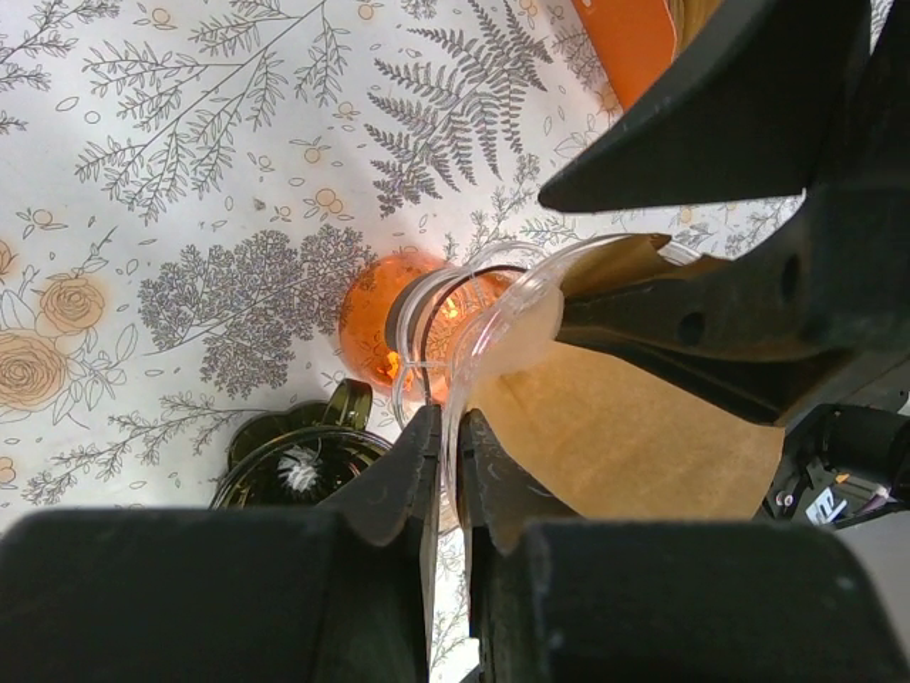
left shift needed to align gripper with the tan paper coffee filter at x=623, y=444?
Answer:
No.
